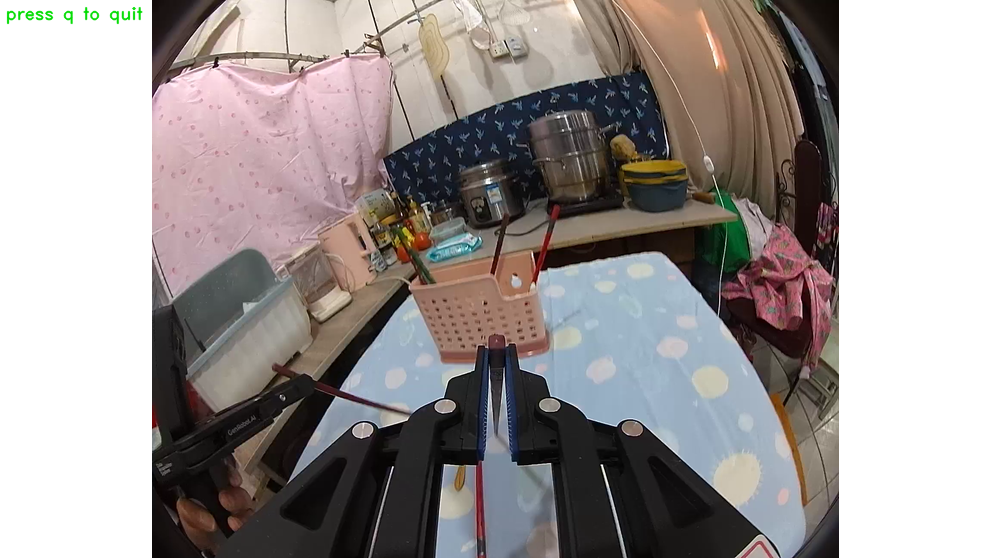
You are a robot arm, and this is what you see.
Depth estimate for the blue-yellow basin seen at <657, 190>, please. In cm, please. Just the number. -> 66.4
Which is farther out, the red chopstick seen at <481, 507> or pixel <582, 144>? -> pixel <582, 144>
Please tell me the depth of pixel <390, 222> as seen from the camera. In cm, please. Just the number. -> 121.7
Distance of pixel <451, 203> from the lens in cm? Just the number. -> 127.7
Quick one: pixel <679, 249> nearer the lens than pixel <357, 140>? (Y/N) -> Y
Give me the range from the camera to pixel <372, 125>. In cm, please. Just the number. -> 110.8
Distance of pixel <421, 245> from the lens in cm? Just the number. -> 108.2
